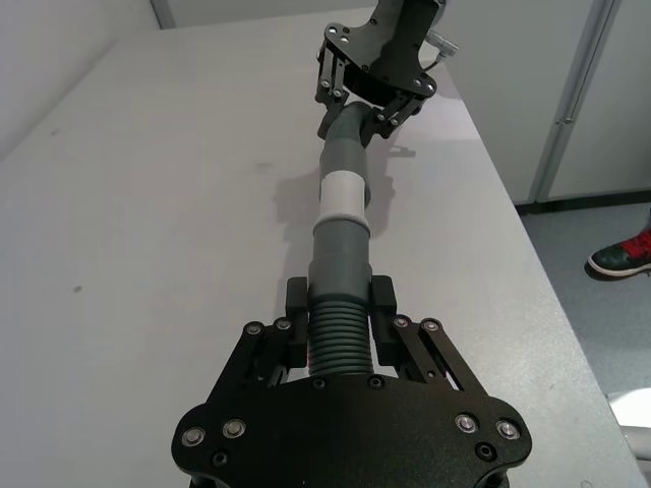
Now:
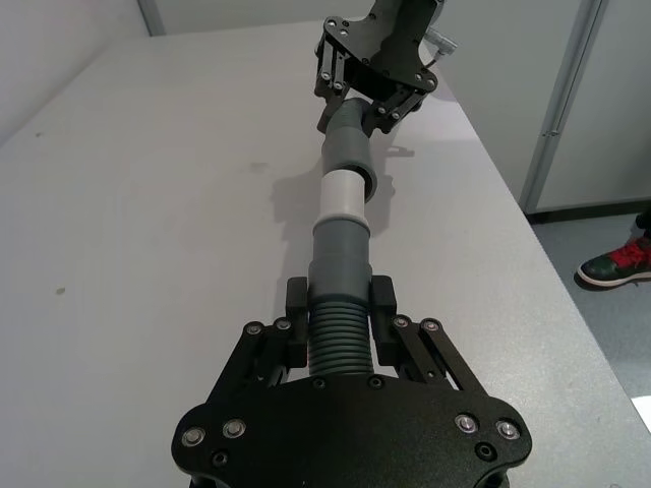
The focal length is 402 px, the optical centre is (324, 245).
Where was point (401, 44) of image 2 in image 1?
[401, 49]
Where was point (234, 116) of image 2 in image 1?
[240, 114]
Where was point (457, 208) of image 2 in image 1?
[454, 211]
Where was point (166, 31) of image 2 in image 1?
[176, 22]
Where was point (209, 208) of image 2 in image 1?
[215, 209]
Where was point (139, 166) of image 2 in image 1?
[149, 165]
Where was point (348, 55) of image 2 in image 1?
[348, 62]
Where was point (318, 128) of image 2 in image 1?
[319, 134]
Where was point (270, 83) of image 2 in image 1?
[276, 80]
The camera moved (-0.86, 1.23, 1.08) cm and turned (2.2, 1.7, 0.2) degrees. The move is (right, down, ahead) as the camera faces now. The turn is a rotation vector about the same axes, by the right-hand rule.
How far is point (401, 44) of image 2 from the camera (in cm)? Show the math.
Same point in image 1: (401, 49)
Lens distortion: small
With the camera's turn undone = (401, 49) rotated by (-2.2, -1.7, -0.2) degrees = (387, 68)
Disparity in y = 68 - 44 = 24 px
Pixels from centre = 68 - 245 = -177 px
Depth = (focal length * move down - pixels from centre * move ahead) / disparity = (402 * 1.23 - (-177) * 1.08) / 24 = (494.46 - (-191.16)) / 24 = 685.62 / 24 = 28.6 cm
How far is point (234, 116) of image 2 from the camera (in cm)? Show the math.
Same point in image 1: (240, 114)
Lens distortion: small
With the camera's turn undone = (240, 114) rotated by (-2.2, -1.7, -0.2) degrees = (228, 130)
Disparity in y = 130 - 116 = 14 px
Pixels from centre = 130 - 245 = -115 px
Depth = (focal length * move down - pixels from centre * move ahead) / disparity = (402 * 1.23 - (-115) * 1.08) / 14 = (494.46 - (-124.2)) / 14 = 618.66 / 14 = 44.2 cm
